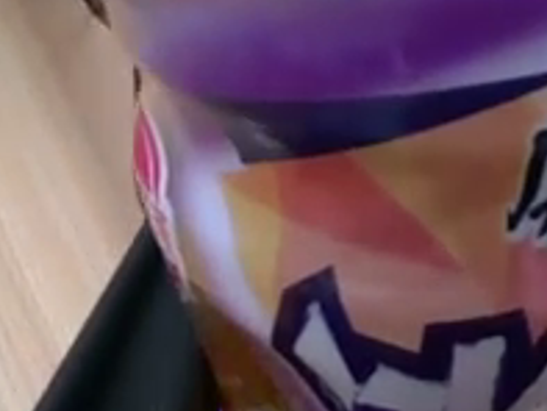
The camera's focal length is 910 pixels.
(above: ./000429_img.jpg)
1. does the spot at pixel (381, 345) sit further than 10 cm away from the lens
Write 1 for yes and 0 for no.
0
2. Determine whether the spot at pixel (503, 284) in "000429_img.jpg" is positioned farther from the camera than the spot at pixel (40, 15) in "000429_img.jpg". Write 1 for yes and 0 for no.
0
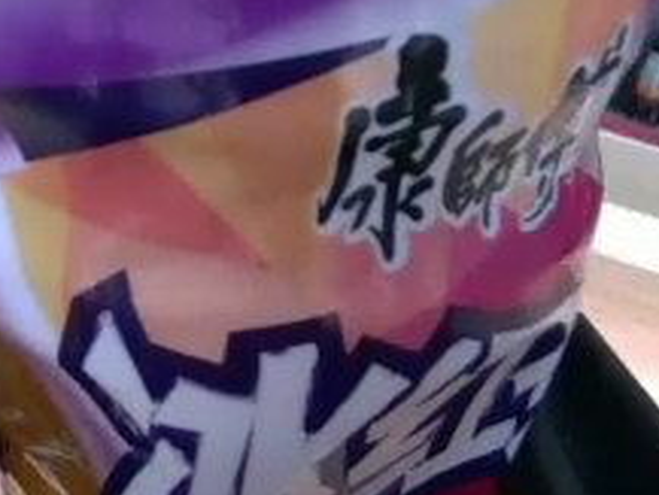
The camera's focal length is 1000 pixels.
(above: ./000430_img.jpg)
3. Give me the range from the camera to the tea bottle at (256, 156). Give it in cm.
6.1
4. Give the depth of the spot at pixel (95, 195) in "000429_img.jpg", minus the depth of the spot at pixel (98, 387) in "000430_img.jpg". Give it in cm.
33.6
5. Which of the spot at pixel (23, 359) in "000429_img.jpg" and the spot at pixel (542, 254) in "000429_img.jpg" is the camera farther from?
spot at pixel (23, 359) in "000429_img.jpg"
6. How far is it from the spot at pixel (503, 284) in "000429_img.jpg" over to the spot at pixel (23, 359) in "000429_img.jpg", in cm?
26.0
